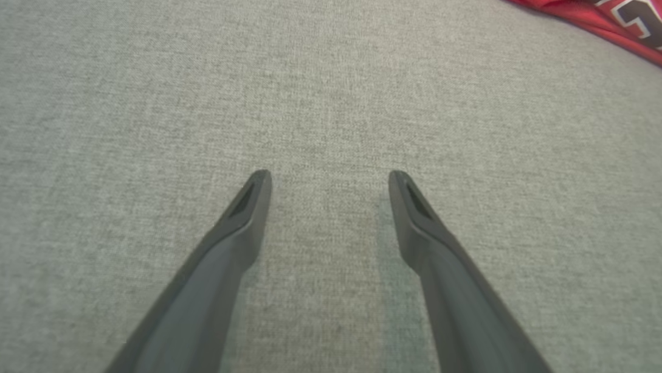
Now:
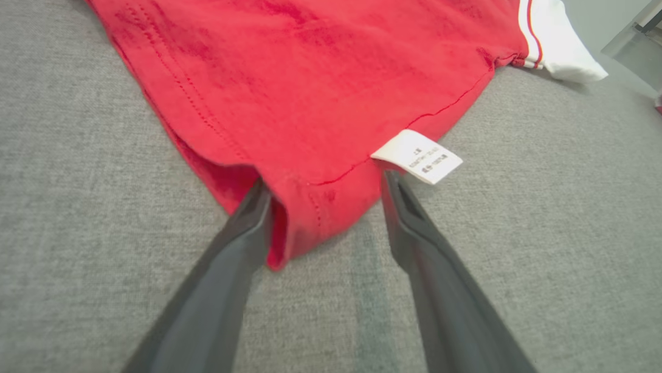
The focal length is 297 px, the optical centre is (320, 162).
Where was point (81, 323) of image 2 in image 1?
[366, 168]
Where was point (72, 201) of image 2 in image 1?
[339, 95]
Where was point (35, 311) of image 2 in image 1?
[335, 158]
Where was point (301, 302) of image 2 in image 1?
[512, 181]
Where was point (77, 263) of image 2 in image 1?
[353, 133]
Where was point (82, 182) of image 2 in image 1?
[342, 85]
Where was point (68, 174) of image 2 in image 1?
[332, 79]
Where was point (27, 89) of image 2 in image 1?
[285, 24]
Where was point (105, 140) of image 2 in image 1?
[348, 60]
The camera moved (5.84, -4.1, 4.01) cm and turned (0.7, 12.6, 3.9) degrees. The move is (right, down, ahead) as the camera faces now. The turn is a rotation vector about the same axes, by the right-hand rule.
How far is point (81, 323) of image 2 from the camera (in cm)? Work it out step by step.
Same point in image 1: (366, 168)
Lens distortion: too large to triangulate
Estimated depth ≈ 7.8 cm
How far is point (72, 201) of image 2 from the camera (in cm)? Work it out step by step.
Same point in image 1: (339, 95)
Lens distortion: too large to triangulate
Estimated depth ≈ 9.4 cm
